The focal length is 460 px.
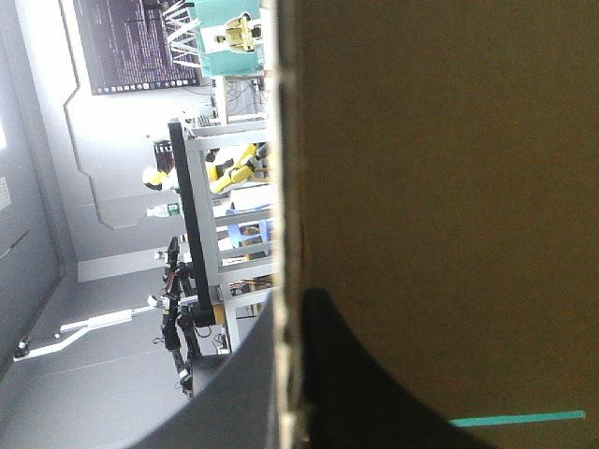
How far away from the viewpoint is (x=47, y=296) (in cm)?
471.7

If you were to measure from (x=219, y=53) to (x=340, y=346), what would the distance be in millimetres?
2985

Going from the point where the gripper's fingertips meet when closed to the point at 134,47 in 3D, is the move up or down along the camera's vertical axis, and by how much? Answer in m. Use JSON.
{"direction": "up", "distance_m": 1.602}

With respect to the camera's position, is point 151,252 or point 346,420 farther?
point 151,252

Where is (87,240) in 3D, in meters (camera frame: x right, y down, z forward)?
(-2.257, 0.430, 5.059)

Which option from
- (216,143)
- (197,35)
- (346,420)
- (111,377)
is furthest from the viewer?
(111,377)

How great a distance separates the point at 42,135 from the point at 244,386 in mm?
5299

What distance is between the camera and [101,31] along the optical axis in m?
4.625

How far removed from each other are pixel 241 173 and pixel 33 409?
2.436 metres

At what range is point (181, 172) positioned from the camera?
69.26 inches

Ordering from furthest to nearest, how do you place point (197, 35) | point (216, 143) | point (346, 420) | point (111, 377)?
point (111, 377)
point (197, 35)
point (216, 143)
point (346, 420)

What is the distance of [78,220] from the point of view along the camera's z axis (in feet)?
16.372

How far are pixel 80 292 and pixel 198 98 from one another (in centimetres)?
239.5

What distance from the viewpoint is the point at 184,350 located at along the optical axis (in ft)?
6.491

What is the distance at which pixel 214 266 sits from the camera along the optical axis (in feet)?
6.297

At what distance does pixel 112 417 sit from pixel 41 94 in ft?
10.199

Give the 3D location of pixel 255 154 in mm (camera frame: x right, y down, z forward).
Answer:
(-292, -344, 3407)

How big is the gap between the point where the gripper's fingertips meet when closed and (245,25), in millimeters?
2825

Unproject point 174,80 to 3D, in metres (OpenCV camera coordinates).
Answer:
(-1.280, -1.278, 4.918)

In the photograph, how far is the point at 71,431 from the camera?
134.29 inches

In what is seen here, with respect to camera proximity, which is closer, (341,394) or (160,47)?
(341,394)

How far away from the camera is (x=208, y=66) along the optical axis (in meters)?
2.967

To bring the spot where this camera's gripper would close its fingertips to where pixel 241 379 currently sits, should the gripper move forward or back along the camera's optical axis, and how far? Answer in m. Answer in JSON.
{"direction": "back", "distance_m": 0.043}

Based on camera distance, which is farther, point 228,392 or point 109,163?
point 109,163

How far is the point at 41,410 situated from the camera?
141.34 inches

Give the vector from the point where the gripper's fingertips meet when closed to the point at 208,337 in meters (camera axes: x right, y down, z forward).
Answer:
(-0.383, 0.564, 1.912)

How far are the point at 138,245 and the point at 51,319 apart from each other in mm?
1130
